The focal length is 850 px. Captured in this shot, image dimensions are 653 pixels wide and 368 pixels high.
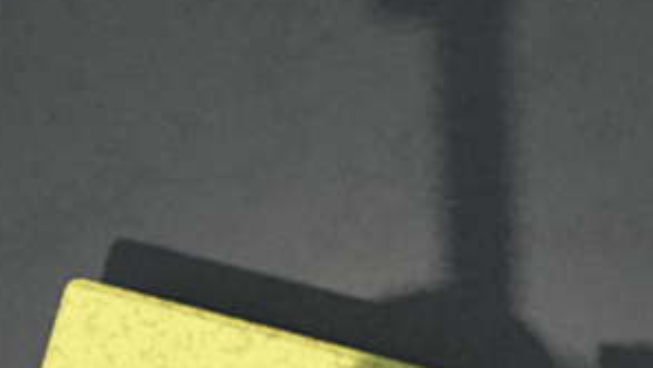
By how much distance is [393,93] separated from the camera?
0.239 metres

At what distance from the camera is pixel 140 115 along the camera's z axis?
0.244m

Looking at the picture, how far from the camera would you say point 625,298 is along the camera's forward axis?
222 millimetres

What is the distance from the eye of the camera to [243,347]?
0.621ft

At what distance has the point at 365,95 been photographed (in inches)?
9.45

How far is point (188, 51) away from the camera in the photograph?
0.811 feet
